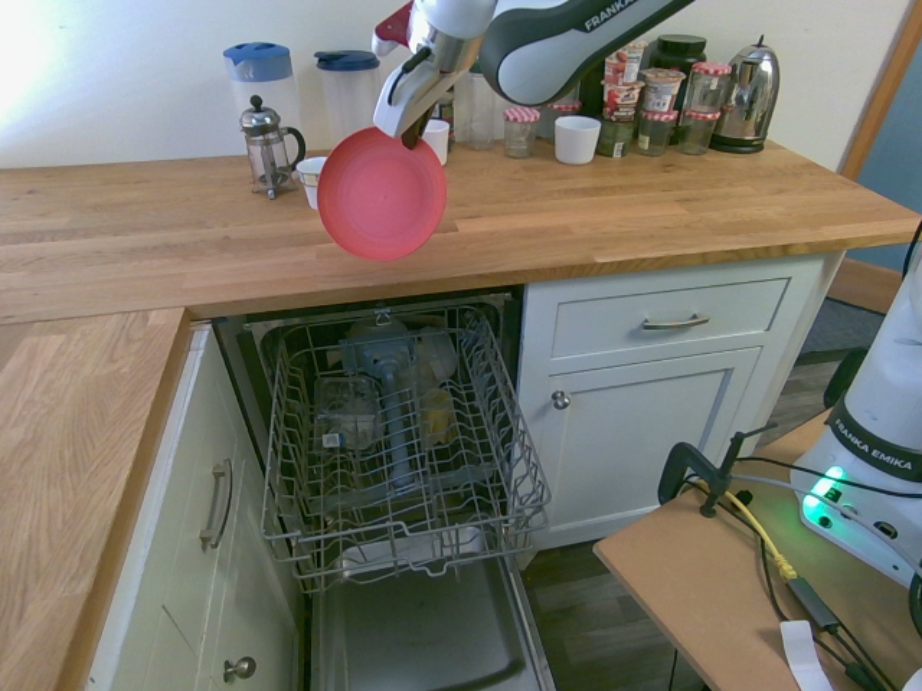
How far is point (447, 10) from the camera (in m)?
0.591
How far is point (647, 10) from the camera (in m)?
0.492
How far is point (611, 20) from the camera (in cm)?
49.9
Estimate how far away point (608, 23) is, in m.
0.502
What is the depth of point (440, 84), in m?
0.705
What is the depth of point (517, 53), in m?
0.529
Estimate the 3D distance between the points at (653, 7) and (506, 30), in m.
0.129
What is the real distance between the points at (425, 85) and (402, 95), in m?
0.036
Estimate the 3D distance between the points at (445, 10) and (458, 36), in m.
0.030
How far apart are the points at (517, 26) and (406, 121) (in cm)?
20.2
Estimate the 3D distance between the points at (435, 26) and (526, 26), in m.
0.136
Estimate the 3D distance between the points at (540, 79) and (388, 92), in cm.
19.1
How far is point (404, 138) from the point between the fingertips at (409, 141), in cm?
1.4
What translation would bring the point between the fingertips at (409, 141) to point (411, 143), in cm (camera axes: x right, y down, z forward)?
0.3, 0.7, -1.4
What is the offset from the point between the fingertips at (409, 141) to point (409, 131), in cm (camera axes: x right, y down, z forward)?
0.3, -0.1, -3.5
